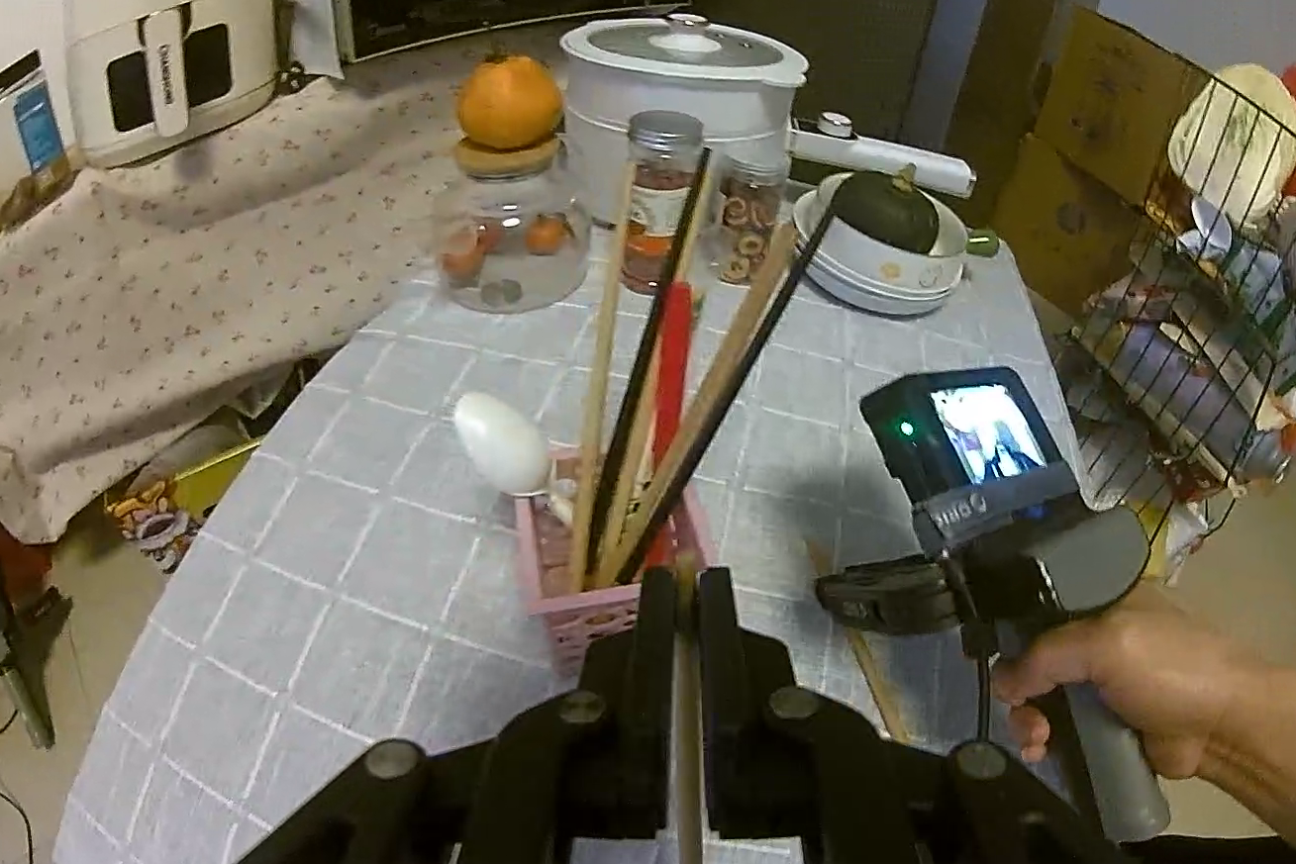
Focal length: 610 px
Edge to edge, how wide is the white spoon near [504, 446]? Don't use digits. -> one inch
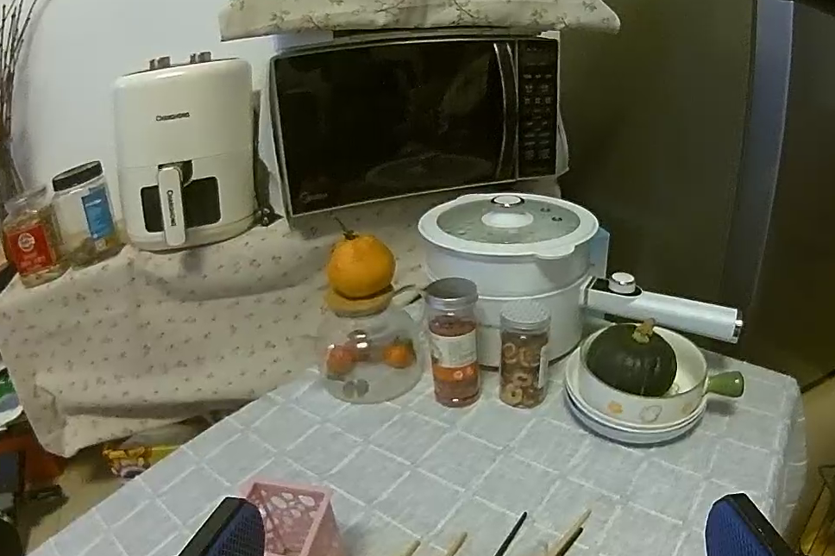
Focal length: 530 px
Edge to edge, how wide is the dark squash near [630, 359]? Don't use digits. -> four inches
